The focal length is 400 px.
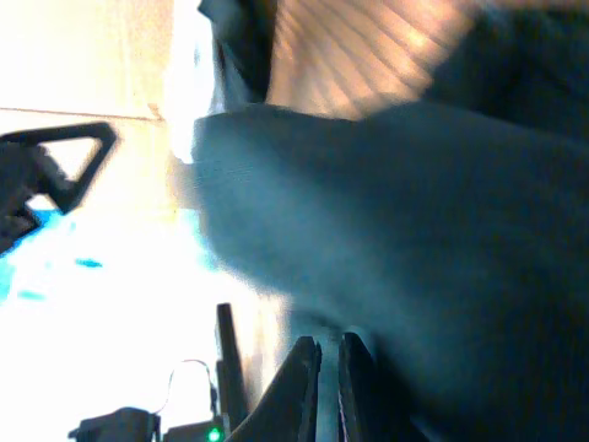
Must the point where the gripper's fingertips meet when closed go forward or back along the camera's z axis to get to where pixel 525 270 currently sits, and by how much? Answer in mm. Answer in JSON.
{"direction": "back", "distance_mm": 18}

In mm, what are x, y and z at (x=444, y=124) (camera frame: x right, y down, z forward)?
(38, -24, 98)

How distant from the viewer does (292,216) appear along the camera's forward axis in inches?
3.79

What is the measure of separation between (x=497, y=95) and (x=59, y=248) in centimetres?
101.0

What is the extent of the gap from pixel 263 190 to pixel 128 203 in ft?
2.90

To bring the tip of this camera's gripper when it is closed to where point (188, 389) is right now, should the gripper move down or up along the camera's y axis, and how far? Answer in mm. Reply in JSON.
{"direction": "down", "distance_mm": 180}

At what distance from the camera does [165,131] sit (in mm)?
833

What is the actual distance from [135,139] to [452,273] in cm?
85.1

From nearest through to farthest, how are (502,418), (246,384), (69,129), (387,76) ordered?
(502,418) < (387,76) < (69,129) < (246,384)

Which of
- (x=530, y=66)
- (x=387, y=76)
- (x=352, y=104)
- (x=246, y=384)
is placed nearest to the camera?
(x=530, y=66)

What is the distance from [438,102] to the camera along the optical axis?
12.5 cm

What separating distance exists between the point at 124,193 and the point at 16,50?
1.020ft

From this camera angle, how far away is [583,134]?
0.272 feet

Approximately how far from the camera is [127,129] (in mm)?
819

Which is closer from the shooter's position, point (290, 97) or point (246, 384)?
point (290, 97)

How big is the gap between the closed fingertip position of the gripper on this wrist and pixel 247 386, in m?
0.42

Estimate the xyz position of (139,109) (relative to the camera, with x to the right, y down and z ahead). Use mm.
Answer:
(-302, -218, 804)

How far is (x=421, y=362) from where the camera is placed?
0.08 metres

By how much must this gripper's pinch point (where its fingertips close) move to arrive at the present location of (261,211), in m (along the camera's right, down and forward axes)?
(-0.016, -0.037, 0.007)

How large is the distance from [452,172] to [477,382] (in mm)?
45

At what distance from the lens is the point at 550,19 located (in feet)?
0.28

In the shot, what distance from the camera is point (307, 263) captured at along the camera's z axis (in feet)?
0.32

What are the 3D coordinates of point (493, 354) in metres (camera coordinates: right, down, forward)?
(0.038, 0.025, 0.072)

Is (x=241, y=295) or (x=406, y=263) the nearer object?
(x=406, y=263)

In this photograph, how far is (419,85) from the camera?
137mm

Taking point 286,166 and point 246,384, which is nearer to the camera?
point 286,166
